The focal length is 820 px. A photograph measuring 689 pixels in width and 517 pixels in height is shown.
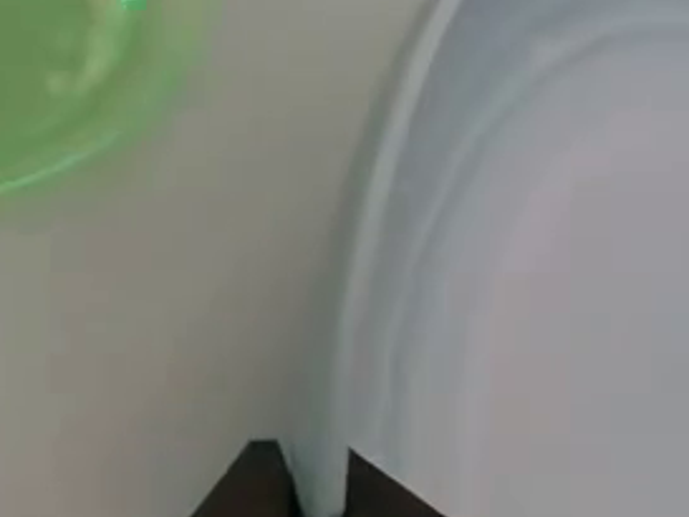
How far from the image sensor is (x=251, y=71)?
214 mm

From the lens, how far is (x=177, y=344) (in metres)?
0.18

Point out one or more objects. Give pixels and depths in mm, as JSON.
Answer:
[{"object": "white plate", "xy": [662, 324], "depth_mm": 156}]

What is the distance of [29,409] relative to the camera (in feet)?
0.52

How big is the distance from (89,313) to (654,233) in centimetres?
11.1

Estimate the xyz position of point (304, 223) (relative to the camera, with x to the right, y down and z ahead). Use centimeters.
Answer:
(-1.0, -0.8, 20.1)

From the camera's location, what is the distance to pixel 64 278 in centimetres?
17.2

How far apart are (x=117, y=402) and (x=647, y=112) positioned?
0.375 ft

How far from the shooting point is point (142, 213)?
0.19 m

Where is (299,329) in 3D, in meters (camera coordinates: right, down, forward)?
(-0.011, 0.016, 0.188)

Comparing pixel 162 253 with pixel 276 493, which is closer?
pixel 276 493

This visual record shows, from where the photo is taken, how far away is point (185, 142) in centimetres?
19.8

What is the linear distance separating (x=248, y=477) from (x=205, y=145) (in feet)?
0.41

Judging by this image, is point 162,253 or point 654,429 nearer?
point 654,429

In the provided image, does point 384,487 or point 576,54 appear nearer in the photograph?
point 384,487

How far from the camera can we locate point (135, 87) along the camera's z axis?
19.9 centimetres

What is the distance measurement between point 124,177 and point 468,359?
3.71 inches

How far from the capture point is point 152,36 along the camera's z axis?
0.21 meters
